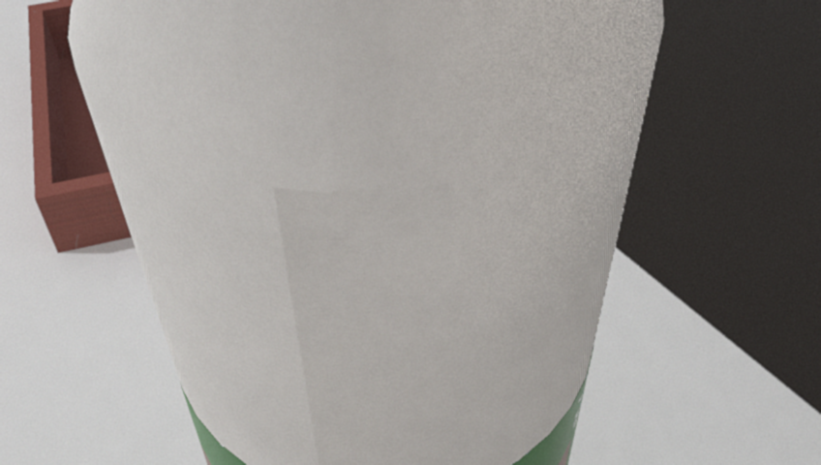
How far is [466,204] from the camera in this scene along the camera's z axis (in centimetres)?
11.6

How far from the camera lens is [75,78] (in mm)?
502

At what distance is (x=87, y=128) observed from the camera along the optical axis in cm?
47.4

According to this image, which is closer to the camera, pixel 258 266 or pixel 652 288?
pixel 258 266

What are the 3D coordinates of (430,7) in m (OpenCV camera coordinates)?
(0.002, -0.025, 0.106)

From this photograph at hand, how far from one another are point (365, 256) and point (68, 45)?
44.2 centimetres

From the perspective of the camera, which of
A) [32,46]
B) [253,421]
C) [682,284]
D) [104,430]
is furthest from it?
[682,284]

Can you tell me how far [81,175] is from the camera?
1.477 ft

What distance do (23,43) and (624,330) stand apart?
370 millimetres

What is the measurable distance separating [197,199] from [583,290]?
64 mm

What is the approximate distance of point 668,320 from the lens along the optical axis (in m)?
0.390

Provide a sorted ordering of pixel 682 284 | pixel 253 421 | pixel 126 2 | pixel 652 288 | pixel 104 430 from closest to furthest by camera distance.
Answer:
pixel 126 2 → pixel 253 421 → pixel 104 430 → pixel 652 288 → pixel 682 284

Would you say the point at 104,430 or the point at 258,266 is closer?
the point at 258,266

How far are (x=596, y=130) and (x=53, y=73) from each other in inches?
16.57

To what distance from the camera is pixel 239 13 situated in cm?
10.7

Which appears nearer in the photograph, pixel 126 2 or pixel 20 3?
pixel 126 2

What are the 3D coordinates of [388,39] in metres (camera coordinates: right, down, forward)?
(-0.002, -0.022, 0.106)

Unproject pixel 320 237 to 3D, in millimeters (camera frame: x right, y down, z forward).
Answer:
(-11, 1, 118)

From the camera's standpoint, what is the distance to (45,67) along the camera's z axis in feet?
1.506

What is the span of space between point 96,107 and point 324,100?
36mm

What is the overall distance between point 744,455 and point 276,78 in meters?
0.293

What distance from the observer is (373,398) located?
14.4 centimetres

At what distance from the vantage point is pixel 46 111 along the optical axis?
434 millimetres
